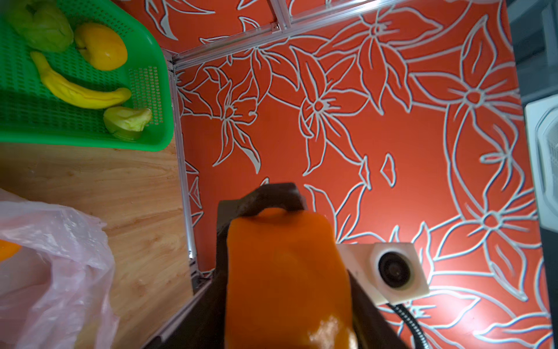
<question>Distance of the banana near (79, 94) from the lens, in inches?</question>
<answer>13.9 in</answer>
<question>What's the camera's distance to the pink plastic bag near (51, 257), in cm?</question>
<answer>27.4 cm</answer>
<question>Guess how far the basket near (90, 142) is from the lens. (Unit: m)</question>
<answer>0.311 m</answer>
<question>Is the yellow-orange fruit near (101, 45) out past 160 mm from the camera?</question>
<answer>yes</answer>
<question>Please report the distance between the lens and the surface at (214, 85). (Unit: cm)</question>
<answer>67.8 cm</answer>
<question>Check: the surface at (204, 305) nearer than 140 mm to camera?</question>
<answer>yes</answer>
